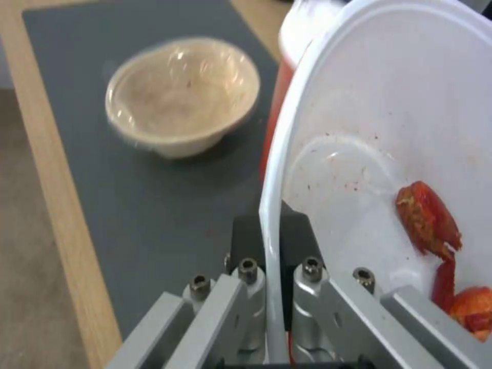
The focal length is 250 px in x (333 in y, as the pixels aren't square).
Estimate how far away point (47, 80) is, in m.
0.377
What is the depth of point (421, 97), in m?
0.177
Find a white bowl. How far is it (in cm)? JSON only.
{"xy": [183, 93], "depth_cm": 39.3}
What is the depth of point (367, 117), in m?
0.182
